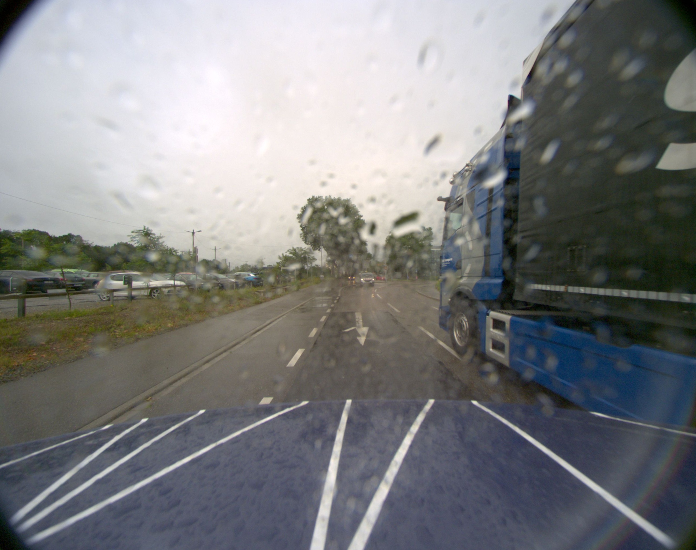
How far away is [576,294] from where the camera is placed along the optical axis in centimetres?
218

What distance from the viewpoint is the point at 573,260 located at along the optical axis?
86.2 inches

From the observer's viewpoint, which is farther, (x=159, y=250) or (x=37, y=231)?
(x=37, y=231)

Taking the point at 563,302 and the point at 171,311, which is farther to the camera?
the point at 171,311

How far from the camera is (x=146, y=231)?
920 cm

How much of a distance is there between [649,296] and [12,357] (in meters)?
8.39

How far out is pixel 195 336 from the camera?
6.49 metres

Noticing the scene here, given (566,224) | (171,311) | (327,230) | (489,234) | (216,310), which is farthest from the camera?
(327,230)

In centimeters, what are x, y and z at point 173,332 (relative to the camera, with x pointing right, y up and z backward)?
(-486, -150, -673)

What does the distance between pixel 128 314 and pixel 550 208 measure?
9933mm

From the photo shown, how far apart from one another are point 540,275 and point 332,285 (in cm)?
2857

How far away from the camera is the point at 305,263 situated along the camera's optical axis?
4531cm

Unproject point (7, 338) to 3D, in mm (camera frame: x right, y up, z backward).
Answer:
(-6294, -1123, -4506)

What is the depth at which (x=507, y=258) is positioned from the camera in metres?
3.16

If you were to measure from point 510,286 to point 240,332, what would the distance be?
21.8 ft

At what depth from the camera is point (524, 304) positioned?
9.29 ft

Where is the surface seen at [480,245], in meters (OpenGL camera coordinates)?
(2.05, 0.50, -3.82)

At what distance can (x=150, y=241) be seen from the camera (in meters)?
9.61

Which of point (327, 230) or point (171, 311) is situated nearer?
point (171, 311)

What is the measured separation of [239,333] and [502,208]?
22.5 ft

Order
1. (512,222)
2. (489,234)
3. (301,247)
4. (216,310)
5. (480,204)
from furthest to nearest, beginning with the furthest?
1. (301,247)
2. (216,310)
3. (480,204)
4. (489,234)
5. (512,222)

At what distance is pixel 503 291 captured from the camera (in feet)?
10.5

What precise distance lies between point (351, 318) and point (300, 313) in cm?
255
